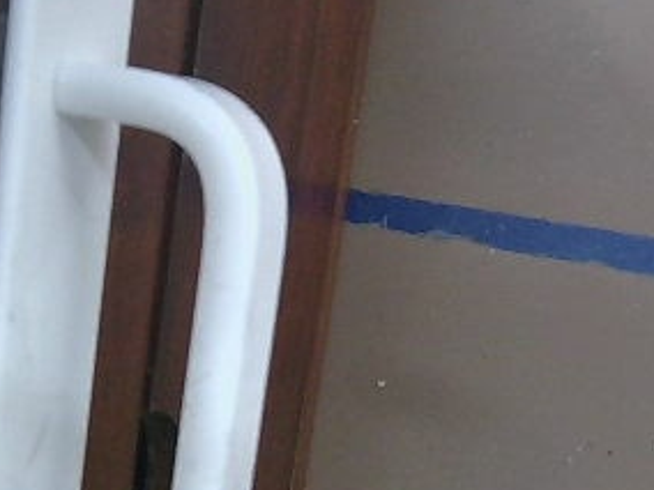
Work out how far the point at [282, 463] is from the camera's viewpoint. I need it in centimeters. 28.2 centimeters
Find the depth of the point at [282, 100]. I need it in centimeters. 23.3 centimeters
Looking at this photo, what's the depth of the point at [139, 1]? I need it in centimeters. 16.5 centimeters
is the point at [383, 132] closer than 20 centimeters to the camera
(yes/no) No
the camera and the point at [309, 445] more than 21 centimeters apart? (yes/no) Yes
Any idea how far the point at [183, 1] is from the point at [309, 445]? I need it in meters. 0.161 meters
